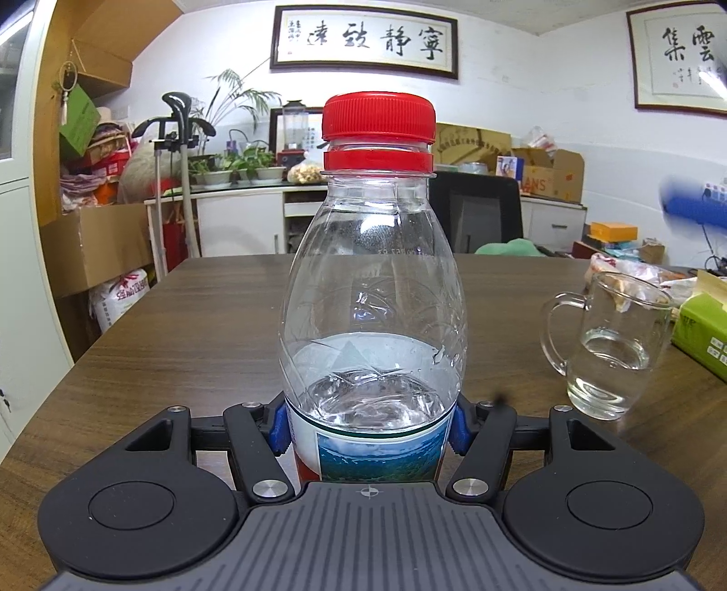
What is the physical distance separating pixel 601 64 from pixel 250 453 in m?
2.108

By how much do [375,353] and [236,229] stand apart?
4.737 feet

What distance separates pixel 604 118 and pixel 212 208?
1989mm

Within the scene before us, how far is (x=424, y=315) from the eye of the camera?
0.085 meters

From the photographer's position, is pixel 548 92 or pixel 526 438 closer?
pixel 526 438

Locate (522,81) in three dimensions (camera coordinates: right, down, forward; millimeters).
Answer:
(994, -1488, 1694)

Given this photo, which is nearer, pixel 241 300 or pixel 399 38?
pixel 241 300

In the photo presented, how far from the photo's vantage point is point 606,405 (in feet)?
0.614

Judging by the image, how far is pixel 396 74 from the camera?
5.389ft

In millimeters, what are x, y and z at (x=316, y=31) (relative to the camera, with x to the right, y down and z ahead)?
(-313, -1601, 1453)

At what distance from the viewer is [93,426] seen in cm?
16.4

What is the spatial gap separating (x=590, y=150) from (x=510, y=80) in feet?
2.412

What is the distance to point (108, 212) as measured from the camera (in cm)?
101.8

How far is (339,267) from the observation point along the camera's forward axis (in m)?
0.081

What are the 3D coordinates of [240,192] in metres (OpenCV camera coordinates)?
(-0.551, -0.486, 1.300)

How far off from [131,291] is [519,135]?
2355 mm

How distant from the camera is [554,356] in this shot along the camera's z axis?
0.756ft

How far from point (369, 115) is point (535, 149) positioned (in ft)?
6.347

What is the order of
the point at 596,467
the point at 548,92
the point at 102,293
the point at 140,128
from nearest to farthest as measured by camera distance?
the point at 596,467, the point at 140,128, the point at 102,293, the point at 548,92

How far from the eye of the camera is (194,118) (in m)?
1.055

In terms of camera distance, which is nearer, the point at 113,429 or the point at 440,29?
the point at 113,429

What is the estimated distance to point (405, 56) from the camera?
1.583 m

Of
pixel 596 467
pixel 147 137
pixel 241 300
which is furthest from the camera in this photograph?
pixel 147 137
